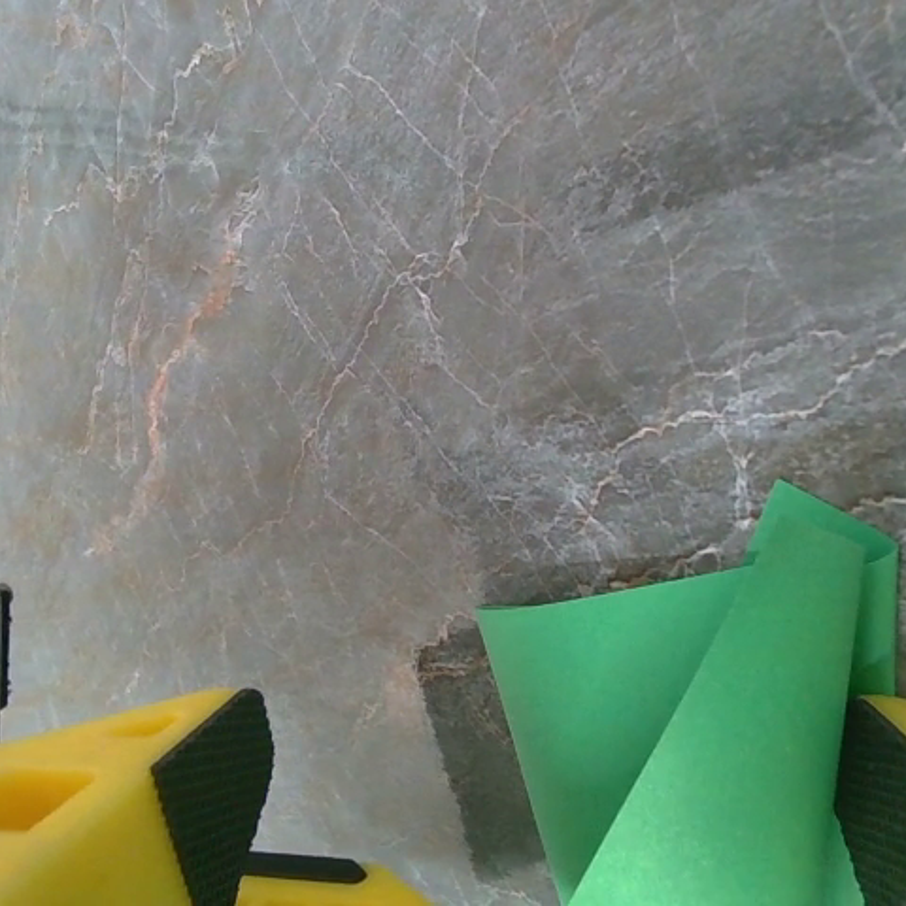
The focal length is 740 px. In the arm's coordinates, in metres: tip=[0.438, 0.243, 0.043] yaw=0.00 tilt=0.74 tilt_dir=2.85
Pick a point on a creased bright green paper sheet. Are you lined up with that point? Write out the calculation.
Creased bright green paper sheet: at (763, 665)
Going straight down, the gripper lands at: (649, 657)
Error right in the picture ≈ 0.023 m
Error up in the picture ≈ 0.013 m
Picture right, in the arm's axes = (cos(yaw), sin(yaw)) = (cos(0.00), sin(0.00)) = (1.000, 0.000)
Picture up, in the arm's axes = (-sin(yaw), cos(yaw)) = (0.000, 1.000)
Move = error right · picture right + error up · picture up = 0.023 · (1.000, 0.000) + 0.013 · (0.000, 1.000) = (0.023, 0.013) m
Goal = tip + move = (0.438, 0.243) + (0.023, 0.013) = (0.461, 0.256) m
Distance to move = √(0.023² + 0.013²) = 0.026 m
Lined up (within 0.02 m)? 0.026 ≥ 0.02, so no
